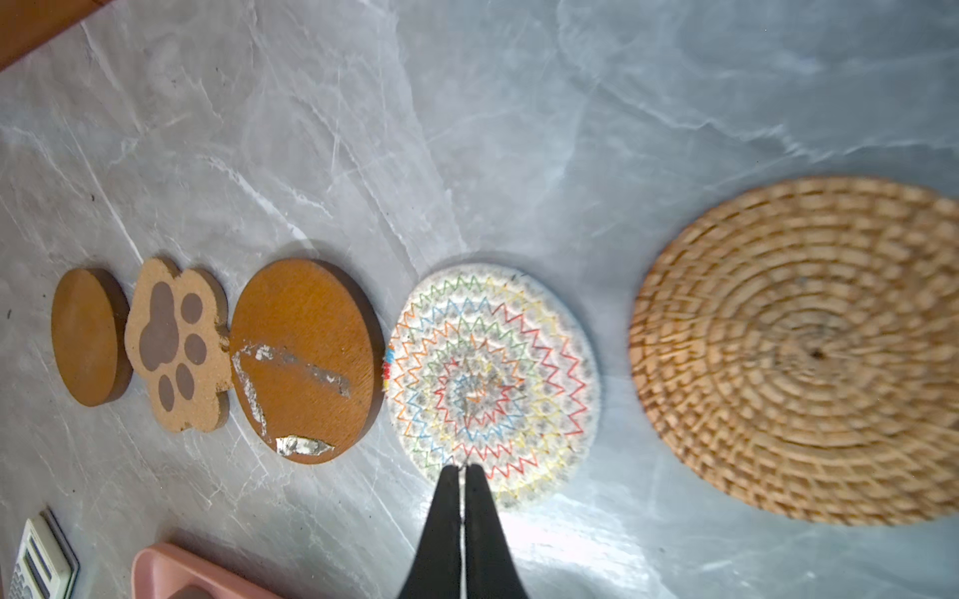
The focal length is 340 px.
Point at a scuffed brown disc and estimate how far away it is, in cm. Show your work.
Position in the image: (794, 344)
Edge pixels: (794, 180), (794, 517)
Apparent span = 517 - 180 = 337 px
Actual span: about 10.5 cm
Distance = focal length * actual span / apparent span = 340 * 10.5 / 337 = 10.6 cm
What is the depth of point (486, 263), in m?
0.15
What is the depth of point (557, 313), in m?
0.14
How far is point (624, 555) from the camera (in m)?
0.14
